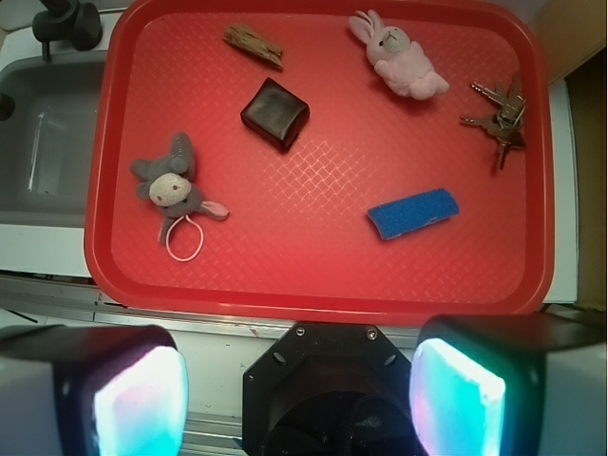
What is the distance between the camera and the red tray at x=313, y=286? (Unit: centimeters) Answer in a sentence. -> The red tray at x=313, y=286 is at a depth of 27.9 centimeters.
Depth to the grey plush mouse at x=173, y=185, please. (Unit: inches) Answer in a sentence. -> From where the picture was taken, the grey plush mouse at x=173, y=185 is about 10.3 inches away.
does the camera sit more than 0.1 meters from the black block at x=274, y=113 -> Yes.
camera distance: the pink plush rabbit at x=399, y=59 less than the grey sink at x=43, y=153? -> Yes.
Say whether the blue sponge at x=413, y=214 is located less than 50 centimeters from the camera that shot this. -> Yes.
